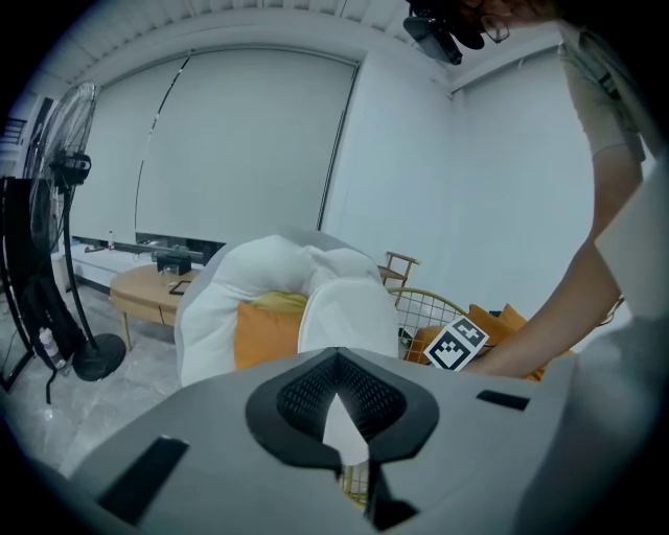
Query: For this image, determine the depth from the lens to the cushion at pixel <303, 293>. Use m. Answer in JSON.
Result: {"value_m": 0.545}
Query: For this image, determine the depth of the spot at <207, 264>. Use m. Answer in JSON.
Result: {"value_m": 0.468}
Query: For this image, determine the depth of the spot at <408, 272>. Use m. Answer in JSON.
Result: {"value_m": 0.964}
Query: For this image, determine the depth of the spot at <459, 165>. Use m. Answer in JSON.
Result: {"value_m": 1.073}
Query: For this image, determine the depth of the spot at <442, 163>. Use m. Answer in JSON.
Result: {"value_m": 1.132}
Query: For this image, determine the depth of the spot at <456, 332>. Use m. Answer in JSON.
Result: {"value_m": 0.204}
